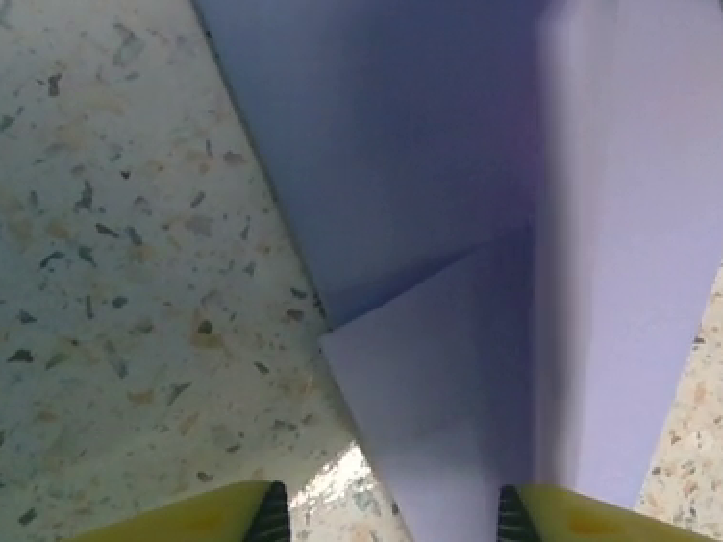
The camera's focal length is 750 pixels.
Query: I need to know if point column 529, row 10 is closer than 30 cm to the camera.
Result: yes
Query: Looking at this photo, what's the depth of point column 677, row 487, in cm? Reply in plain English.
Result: The distance between the lens and point column 677, row 487 is 14.4 cm.
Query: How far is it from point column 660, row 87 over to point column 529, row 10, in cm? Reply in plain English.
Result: Point column 529, row 10 lies at a distance from point column 660, row 87 of about 3.0 cm.
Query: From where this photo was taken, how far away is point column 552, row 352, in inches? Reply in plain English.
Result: Point column 552, row 352 has a depth from the camera of 5.0 in.
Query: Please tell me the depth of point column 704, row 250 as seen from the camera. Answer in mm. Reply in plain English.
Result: The estimated depth of point column 704, row 250 from the camera is 138 mm.
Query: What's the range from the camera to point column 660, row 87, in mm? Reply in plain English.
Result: Point column 660, row 87 lies at roughly 129 mm from the camera.
